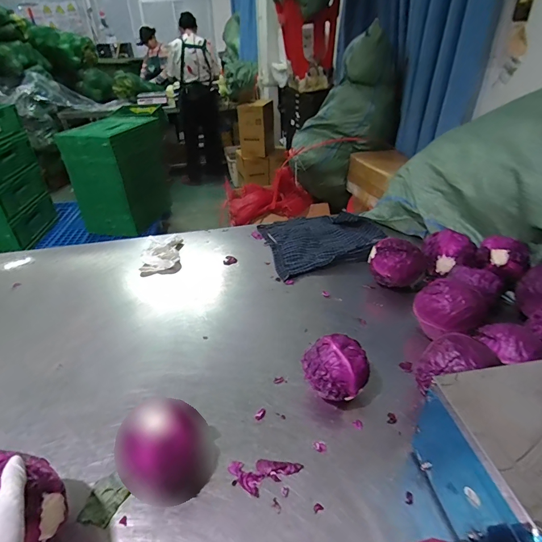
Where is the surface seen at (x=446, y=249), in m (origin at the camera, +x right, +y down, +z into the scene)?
(0.405, -0.051, 0.819)

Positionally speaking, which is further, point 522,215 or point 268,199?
point 268,199

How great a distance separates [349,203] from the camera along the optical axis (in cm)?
193.5

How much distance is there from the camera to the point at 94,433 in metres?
0.579

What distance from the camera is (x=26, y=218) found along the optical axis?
229.3 cm

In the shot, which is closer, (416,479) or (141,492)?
(141,492)

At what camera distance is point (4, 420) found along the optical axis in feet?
1.955

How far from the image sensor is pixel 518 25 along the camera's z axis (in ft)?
4.152

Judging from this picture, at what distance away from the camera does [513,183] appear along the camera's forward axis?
2.496ft

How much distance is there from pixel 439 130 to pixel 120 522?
1.867 m

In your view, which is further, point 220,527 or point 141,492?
point 220,527

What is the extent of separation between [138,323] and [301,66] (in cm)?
216.6

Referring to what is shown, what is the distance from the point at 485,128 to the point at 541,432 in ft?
2.626

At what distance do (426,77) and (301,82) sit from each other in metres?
0.983

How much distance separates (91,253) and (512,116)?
1.209 m

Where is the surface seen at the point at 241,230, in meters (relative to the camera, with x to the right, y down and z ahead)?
(-0.098, -0.133, 1.157)

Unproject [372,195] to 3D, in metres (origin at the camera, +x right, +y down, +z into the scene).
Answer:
(0.474, -0.353, 1.645)

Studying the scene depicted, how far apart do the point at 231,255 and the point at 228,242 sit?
0.268 feet

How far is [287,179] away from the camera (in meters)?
1.917

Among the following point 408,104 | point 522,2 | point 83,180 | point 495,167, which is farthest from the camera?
point 83,180

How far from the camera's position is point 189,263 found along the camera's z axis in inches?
39.82

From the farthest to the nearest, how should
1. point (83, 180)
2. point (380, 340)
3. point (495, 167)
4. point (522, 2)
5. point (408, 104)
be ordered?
point (83, 180), point (408, 104), point (522, 2), point (495, 167), point (380, 340)

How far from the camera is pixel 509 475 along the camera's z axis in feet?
1.134
